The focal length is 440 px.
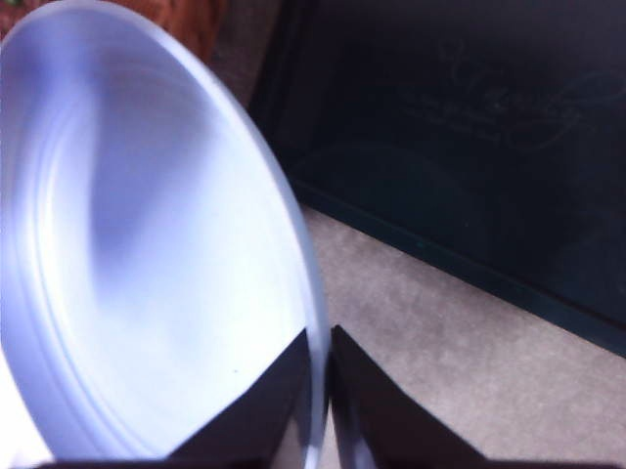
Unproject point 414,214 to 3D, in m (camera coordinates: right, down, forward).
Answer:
(0.048, -0.010, 0.227)

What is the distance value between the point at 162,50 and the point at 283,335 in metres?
0.092

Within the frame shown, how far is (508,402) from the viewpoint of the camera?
209mm

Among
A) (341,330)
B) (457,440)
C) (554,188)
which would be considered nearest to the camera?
(457,440)

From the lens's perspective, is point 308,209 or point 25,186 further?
point 308,209

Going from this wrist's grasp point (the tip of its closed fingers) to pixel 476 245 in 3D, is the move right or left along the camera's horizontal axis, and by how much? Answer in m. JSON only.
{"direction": "right", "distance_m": 0.074}

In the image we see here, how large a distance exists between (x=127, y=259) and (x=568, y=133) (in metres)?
0.197

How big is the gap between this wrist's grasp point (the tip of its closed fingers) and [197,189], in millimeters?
70

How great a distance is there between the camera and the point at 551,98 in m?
0.198

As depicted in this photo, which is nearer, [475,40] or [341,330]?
[341,330]

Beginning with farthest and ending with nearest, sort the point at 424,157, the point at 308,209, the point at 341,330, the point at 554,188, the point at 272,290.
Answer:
1. the point at 308,209
2. the point at 424,157
3. the point at 554,188
4. the point at 272,290
5. the point at 341,330

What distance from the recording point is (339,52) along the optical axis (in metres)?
0.247

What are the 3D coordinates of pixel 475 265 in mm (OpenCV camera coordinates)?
(74, 15, 212)

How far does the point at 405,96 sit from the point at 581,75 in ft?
0.258

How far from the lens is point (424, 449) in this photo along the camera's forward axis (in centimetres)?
6.6

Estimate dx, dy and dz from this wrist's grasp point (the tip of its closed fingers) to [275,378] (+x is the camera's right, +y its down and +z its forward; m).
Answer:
(-0.010, 0.000, -0.034)

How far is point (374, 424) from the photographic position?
7.3 centimetres

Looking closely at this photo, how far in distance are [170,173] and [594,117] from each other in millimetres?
176

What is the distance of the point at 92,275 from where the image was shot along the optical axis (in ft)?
0.655

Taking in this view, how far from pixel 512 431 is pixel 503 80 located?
0.165 metres

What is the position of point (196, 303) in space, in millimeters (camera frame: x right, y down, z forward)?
(-47, 26, 166)

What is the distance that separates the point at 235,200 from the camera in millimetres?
143

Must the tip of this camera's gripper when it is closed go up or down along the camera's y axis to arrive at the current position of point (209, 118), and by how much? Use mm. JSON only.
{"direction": "up", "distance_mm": 66}

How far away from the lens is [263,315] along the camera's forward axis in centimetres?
14.6

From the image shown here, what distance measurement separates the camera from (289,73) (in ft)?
0.859

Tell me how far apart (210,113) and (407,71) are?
5.06 inches

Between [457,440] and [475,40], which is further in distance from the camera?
[475,40]
